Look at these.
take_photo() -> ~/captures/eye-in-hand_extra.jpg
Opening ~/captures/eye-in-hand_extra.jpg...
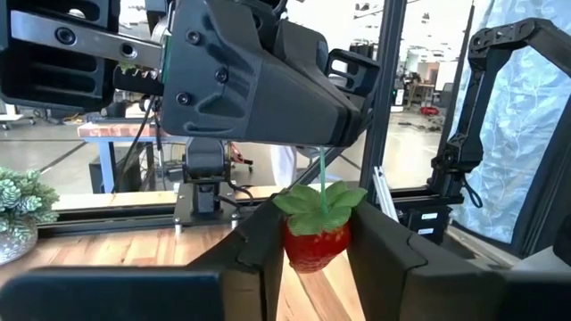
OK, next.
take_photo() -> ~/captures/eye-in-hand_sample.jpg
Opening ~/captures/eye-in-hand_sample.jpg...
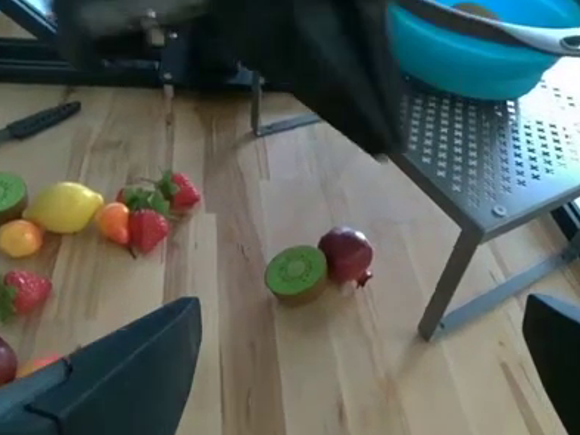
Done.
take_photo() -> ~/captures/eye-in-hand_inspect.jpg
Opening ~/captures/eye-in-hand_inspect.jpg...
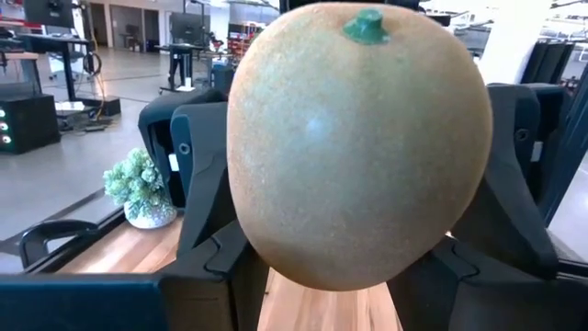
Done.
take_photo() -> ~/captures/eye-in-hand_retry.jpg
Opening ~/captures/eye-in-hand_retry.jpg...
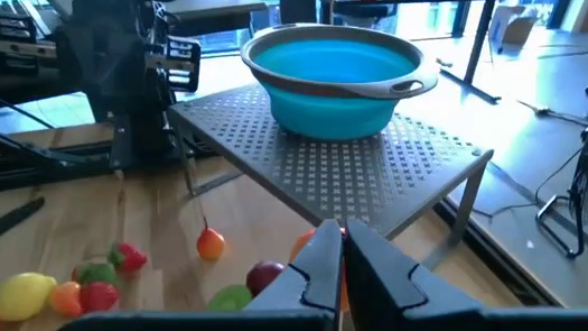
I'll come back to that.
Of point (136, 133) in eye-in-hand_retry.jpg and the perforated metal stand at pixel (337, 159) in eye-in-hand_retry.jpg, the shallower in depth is the perforated metal stand at pixel (337, 159) in eye-in-hand_retry.jpg.
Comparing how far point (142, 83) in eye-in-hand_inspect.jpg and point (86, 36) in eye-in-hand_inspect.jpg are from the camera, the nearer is point (86, 36) in eye-in-hand_inspect.jpg.
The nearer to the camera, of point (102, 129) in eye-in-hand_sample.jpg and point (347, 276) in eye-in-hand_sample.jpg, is point (347, 276) in eye-in-hand_sample.jpg.
